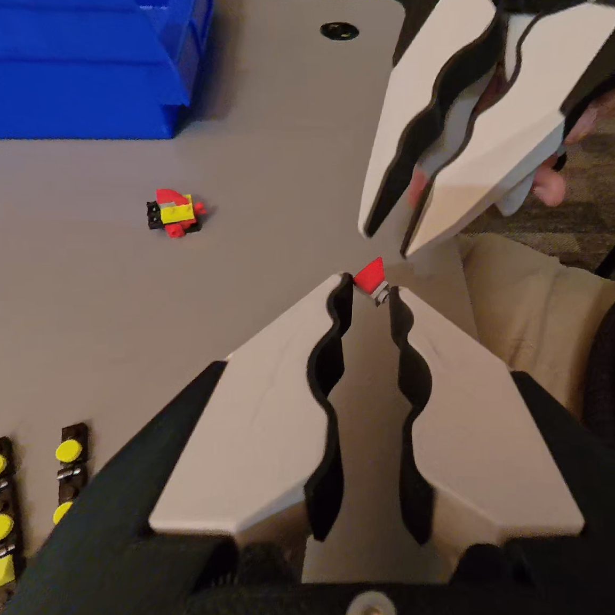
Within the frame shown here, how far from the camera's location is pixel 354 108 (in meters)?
0.322

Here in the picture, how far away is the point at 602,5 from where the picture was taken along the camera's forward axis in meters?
0.130

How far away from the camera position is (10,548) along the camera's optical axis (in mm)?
165

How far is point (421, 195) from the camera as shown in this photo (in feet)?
0.466

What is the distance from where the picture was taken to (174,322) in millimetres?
222

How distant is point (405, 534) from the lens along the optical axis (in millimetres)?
157

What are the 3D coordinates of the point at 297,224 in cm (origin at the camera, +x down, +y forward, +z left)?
(-4.7, 25.6, 0.3)

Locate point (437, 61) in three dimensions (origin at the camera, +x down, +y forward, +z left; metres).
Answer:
(-0.088, 0.152, -0.047)

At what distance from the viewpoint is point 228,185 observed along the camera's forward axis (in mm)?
279

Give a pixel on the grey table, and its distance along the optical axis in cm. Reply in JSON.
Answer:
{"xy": [32, 312], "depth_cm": 23.1}

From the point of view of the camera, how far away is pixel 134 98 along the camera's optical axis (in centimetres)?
28.1

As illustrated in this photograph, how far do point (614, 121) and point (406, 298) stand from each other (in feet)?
6.210

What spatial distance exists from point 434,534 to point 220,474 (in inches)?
1.51
